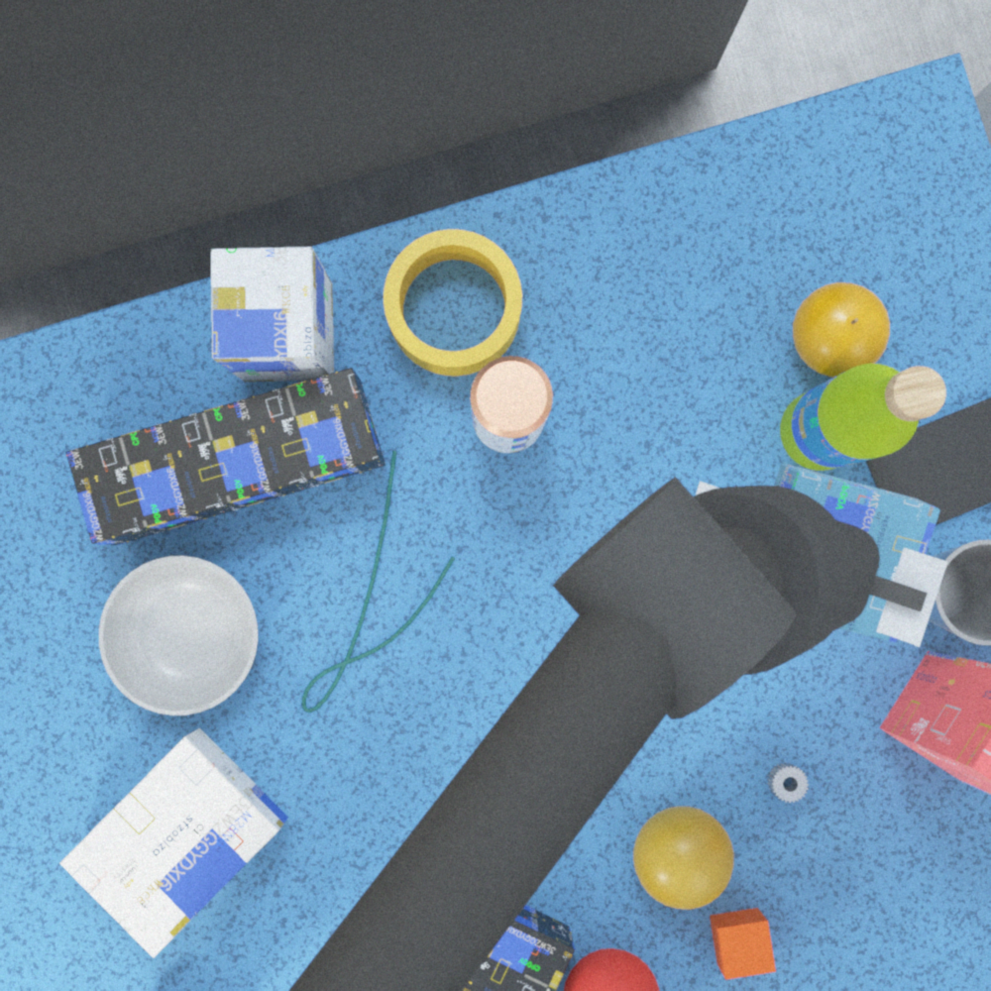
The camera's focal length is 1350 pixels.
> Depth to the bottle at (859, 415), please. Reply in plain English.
Maybe 83.4 cm.
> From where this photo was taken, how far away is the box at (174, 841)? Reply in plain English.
93.6 cm, roughly.
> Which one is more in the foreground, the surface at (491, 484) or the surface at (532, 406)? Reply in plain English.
the surface at (532, 406)
